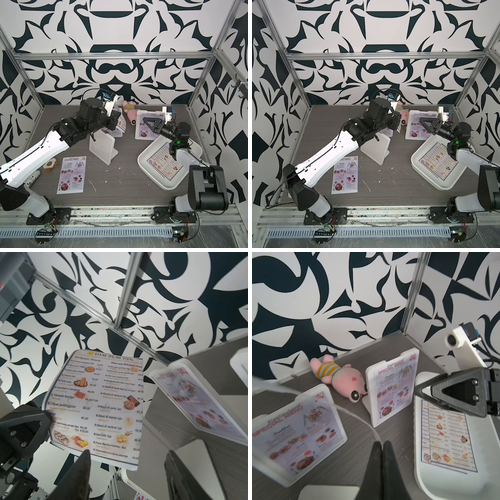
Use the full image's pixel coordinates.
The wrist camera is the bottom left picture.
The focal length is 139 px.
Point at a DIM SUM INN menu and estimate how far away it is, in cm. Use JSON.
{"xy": [100, 402], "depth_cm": 19.8}
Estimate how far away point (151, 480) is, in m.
0.274
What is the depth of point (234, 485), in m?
0.270
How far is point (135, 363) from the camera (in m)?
0.245
